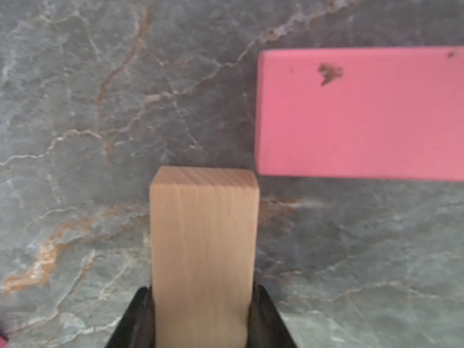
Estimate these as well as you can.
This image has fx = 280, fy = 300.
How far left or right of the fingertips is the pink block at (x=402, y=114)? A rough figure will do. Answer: Probably 5 cm to the right.
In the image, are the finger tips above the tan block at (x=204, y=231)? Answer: No.
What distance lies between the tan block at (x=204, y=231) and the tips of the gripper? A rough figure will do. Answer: Approximately 3 cm.
